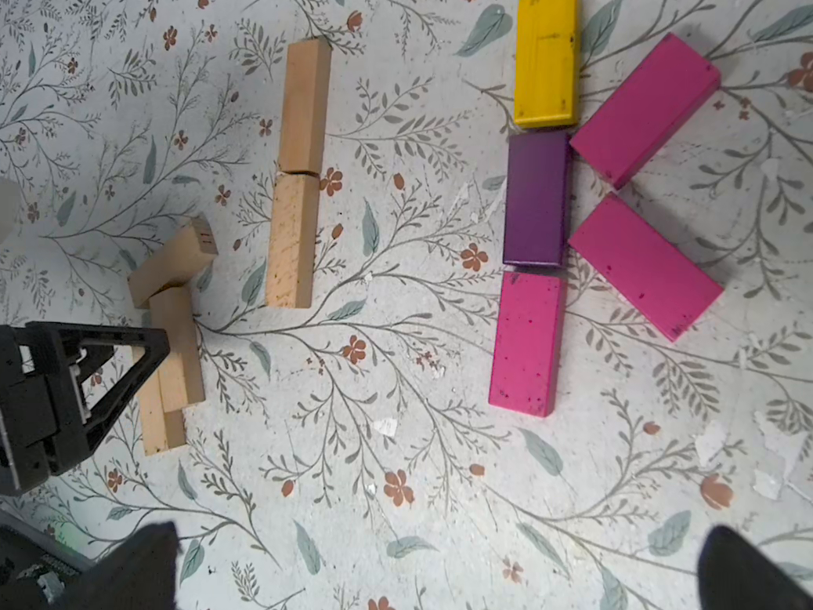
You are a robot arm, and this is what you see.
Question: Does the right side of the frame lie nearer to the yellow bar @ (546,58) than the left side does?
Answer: yes

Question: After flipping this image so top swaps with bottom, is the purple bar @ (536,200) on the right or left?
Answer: right

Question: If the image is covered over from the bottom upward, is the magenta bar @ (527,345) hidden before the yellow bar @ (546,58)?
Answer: yes

